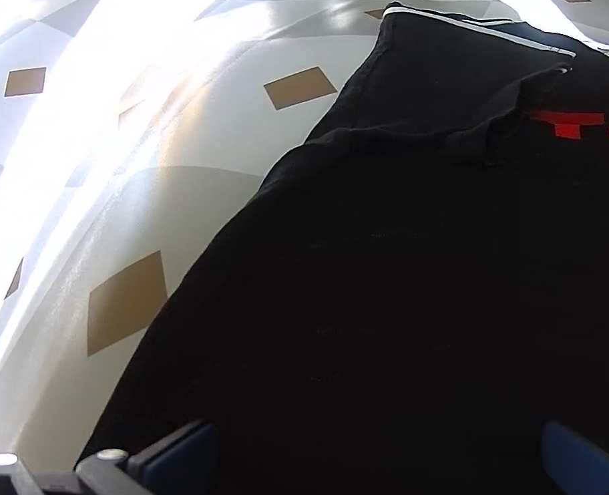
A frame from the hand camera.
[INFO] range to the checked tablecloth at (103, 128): 41.1 centimeters
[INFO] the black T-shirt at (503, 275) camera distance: 18.7 centimeters
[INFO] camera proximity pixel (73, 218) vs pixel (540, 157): pixel (540, 157)
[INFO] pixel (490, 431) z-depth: 14.3 centimeters
